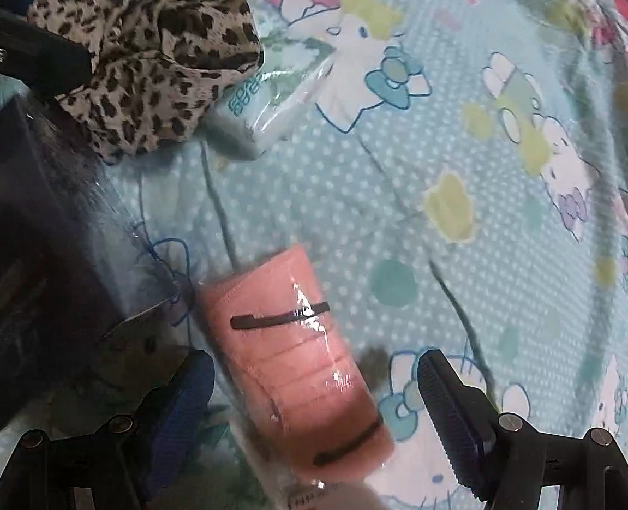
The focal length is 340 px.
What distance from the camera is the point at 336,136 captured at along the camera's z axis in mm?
135

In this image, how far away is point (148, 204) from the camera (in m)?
0.125

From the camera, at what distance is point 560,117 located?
0.178m

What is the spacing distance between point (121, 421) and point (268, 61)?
0.124 m

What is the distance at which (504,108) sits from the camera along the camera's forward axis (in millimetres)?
162

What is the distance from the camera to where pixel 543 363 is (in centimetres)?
15.9

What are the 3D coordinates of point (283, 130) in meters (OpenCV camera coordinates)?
(-0.012, -0.048, 0.123)

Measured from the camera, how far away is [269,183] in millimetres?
129

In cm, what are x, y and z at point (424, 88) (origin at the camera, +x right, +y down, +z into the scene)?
(5.5, -8.4, 14.9)

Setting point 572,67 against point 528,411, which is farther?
point 572,67

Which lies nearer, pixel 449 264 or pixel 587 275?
pixel 449 264

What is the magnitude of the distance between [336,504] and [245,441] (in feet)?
0.147

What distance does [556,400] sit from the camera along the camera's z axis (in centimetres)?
16.1

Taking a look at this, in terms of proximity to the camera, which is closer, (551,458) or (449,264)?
(551,458)

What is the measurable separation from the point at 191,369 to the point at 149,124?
79mm

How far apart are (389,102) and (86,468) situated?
0.574ft

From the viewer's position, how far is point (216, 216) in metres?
0.126

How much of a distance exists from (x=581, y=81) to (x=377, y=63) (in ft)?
0.612

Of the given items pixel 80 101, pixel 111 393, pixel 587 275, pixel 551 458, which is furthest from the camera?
pixel 587 275

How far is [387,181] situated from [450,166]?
37mm

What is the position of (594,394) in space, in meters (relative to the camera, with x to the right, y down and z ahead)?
(0.207, 0.100, 0.167)

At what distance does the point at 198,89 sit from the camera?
0.090 meters

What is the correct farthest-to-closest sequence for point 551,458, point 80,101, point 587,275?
point 587,275 > point 80,101 > point 551,458
